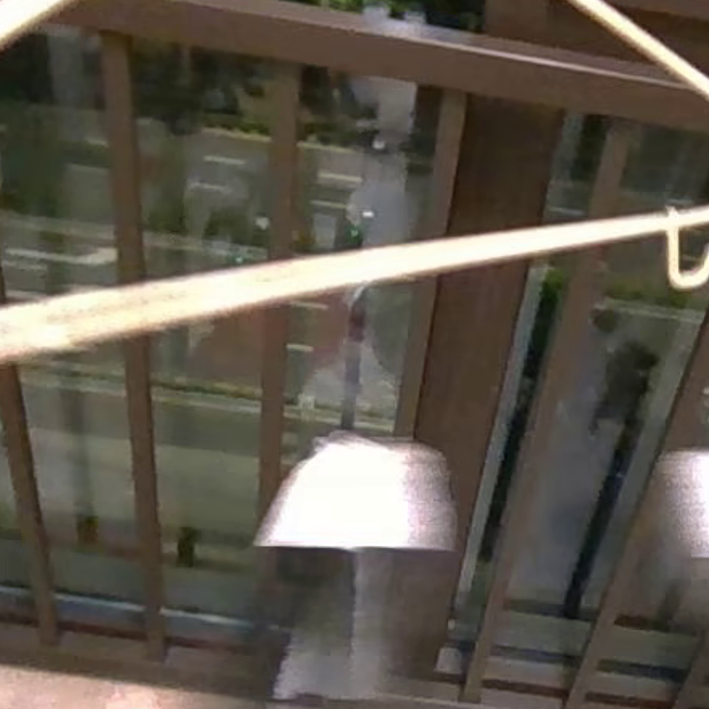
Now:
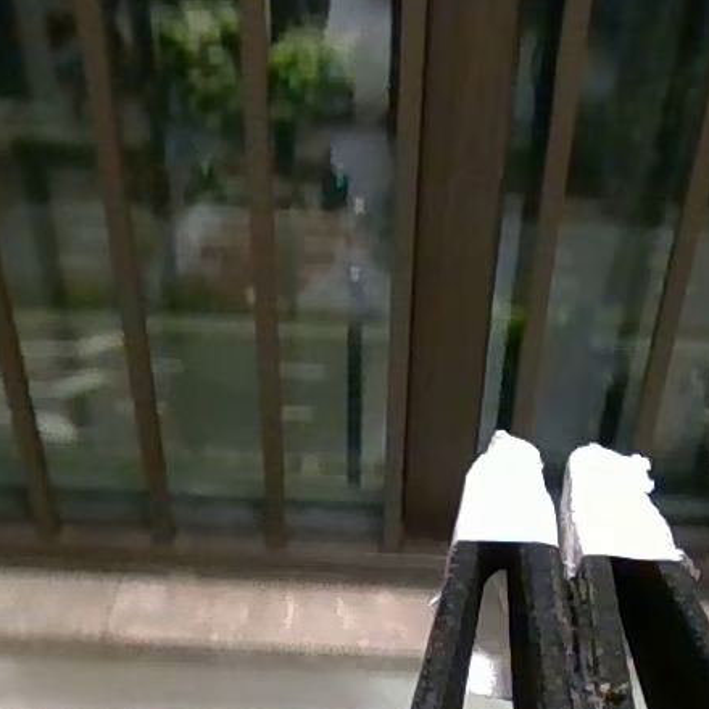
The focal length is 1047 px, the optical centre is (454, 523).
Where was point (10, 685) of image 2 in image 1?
out of view
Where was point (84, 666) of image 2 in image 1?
out of view
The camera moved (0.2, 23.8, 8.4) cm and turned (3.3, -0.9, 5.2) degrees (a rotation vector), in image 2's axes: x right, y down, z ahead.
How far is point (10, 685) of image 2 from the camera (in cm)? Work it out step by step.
Same point in image 1: out of view, so can't triangulate
Depth: about 121.7 cm
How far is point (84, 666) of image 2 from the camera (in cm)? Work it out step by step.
Same point in image 1: out of view, so can't triangulate
Depth: about 117.9 cm
